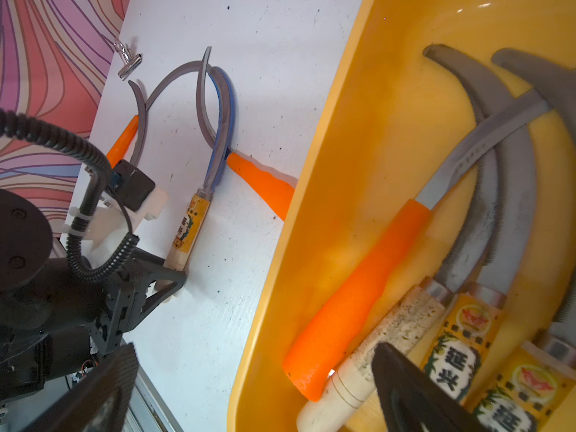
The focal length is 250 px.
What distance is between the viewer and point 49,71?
0.435 m

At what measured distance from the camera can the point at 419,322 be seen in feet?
0.532

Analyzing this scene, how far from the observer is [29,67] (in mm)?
412

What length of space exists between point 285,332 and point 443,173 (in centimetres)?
14.8

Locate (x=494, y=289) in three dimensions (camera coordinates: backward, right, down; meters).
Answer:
(-0.153, 0.113, 0.038)

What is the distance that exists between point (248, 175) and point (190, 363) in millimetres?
210

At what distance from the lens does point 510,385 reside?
140mm

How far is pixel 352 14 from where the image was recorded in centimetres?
24.1

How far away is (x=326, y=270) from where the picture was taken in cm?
20.4

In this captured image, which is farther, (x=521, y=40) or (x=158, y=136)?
(x=158, y=136)

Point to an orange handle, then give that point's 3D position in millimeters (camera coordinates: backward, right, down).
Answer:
[356, 302], at (-177, 45, 55)

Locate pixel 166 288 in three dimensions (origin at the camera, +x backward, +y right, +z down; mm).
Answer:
(-272, -141, 78)

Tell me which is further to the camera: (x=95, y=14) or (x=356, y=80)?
(x=95, y=14)

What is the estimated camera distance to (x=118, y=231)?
0.659 ft

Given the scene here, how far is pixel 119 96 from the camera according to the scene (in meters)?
0.443

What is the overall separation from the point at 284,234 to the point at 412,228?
0.086 metres

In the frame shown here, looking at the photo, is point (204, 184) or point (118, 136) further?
point (118, 136)

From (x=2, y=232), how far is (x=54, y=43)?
54.1cm
